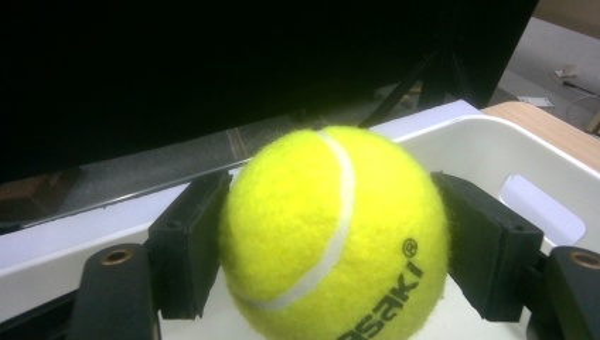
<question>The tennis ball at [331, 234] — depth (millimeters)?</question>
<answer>Roughly 62 millimeters from the viewpoint.</answer>
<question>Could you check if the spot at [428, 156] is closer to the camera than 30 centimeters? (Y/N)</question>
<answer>Y</answer>
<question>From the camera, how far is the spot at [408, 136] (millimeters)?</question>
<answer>I'd say 157 millimeters.</answer>
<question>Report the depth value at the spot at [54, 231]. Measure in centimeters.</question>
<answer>That's 24.4 centimeters.</answer>
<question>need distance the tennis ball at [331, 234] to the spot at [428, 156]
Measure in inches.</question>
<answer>Just about 5.0 inches.</answer>
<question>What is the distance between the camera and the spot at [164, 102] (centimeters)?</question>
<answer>Roughly 98.8 centimeters from the viewpoint.</answer>
